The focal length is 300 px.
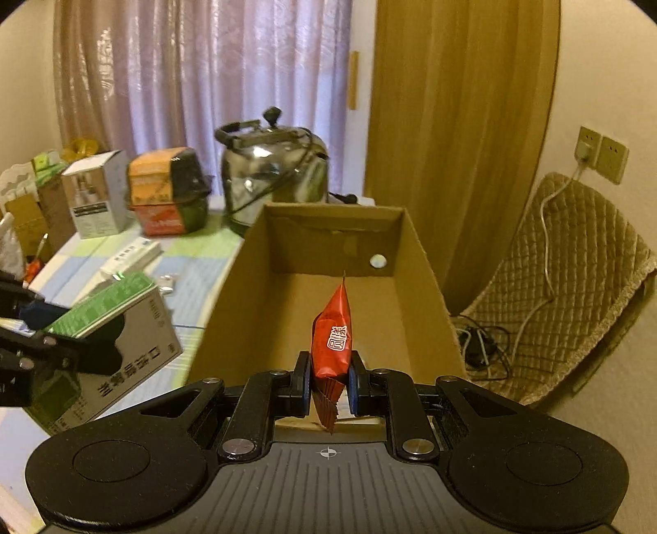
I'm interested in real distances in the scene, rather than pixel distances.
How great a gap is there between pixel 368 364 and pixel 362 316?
0.276 ft

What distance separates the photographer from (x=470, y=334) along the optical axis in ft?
2.617

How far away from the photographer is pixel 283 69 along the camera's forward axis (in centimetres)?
120.1

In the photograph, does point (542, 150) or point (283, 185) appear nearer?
point (283, 185)

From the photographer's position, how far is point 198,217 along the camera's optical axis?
0.596 meters

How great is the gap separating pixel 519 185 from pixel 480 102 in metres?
0.275

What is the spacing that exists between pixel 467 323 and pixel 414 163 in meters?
0.486

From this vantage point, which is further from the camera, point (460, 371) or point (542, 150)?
point (542, 150)

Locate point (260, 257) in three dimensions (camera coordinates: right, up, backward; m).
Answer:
(-0.093, 0.037, -0.420)

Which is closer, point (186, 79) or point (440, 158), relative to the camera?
point (440, 158)

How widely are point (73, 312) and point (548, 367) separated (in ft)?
2.482

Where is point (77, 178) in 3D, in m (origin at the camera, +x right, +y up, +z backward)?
(-0.567, 0.239, -0.492)

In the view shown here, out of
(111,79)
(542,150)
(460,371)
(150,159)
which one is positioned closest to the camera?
(460,371)

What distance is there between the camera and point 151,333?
160 millimetres

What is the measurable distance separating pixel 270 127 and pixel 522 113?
636mm

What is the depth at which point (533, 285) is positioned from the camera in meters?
0.633

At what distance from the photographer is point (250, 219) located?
0.554m

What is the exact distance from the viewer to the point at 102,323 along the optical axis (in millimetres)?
128

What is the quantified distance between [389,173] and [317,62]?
3.004 feet

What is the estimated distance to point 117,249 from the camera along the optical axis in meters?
0.562

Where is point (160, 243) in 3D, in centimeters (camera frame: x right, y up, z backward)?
(-35.3, 8.6, -57.8)

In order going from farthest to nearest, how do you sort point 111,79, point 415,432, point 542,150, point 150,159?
point 111,79 > point 542,150 > point 150,159 > point 415,432

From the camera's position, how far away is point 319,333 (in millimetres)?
133
